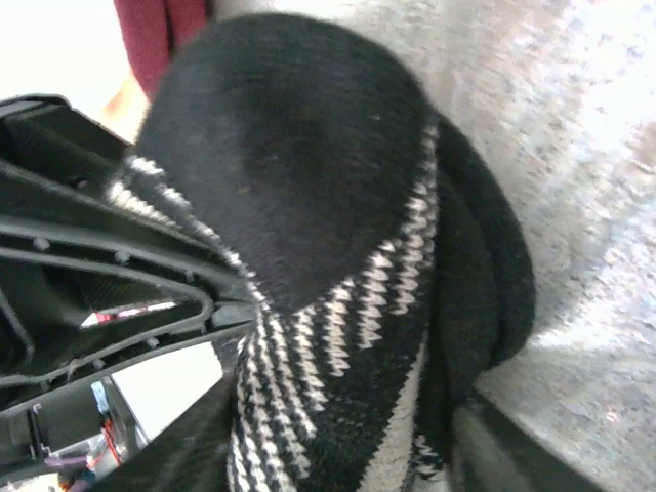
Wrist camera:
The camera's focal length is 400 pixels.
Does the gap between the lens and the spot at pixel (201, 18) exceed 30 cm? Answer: no
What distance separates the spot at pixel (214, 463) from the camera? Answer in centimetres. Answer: Roughly 7.3 cm from the viewpoint.
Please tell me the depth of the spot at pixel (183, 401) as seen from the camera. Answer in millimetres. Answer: It's roughly 264 mm from the lens.
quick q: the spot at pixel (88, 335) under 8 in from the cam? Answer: yes
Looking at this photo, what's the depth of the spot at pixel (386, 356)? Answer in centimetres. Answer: The depth is 6.6 cm.
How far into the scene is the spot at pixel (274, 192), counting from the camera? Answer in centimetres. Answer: The spot at pixel (274, 192) sits about 6.1 cm away.
